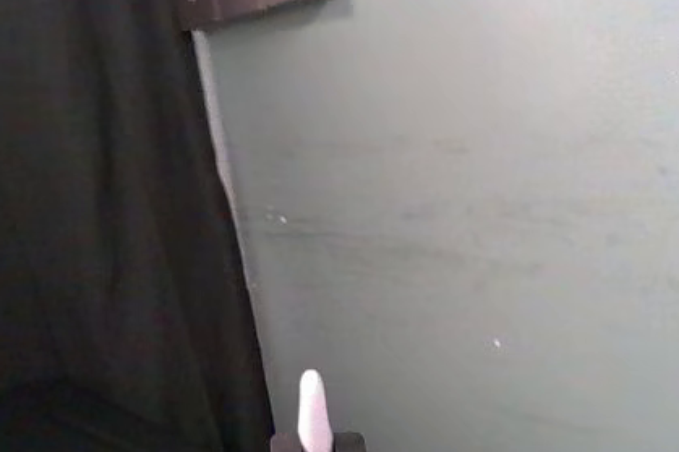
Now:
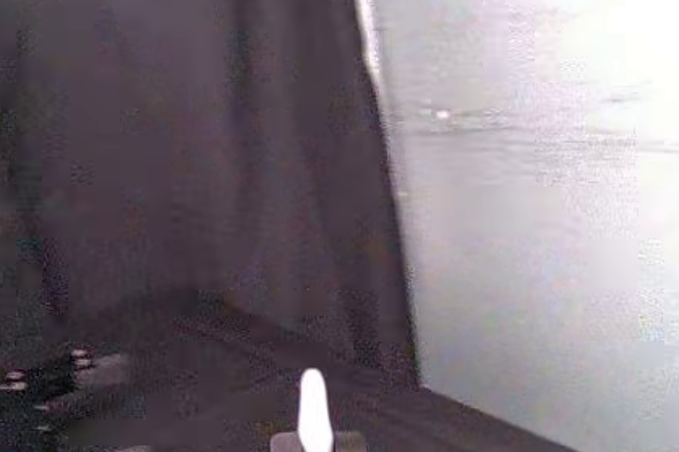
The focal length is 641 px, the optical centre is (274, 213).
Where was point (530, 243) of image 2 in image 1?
[357, 330]
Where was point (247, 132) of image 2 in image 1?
[112, 234]
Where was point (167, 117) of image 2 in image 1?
[37, 223]
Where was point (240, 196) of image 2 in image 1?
[107, 292]
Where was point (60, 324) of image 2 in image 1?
out of view
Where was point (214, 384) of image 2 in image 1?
out of view
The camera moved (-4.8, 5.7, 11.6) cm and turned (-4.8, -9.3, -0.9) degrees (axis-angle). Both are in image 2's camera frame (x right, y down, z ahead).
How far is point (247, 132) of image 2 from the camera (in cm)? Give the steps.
In image 1: (112, 234)
Lens distortion: small
Corrected for the turn = (112, 234) rotated by (4.8, 9.3, 0.9) degrees = (219, 179)
Parallax in y = 179 - 132 = 47 px
Pixels from centre = 179 - 213 = -34 px
Depth = (focal length * move down - pixels from centre * move ahead) / parallax = (641 * 5.7 - (-34) * 11.6) / 47 = (3653.7 - (-394.4)) / 47 = 4048.1 / 47 = 86.1 cm
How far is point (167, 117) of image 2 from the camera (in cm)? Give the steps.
In image 1: (37, 223)
Lens distortion: small
Corrected for the turn = (37, 223) rotated by (4.8, 9.3, 0.9) degrees = (149, 167)
Parallax in y = 167 - 117 = 50 px
Pixels from centre = 167 - 213 = -46 px
Depth = (focal length * move down - pixels from centre * move ahead) / parallax = (641 * 5.7 - (-46) * 11.6) / 50 = (3653.7 - (-533.6)) / 50 = 4187.3 / 50 = 83.7 cm
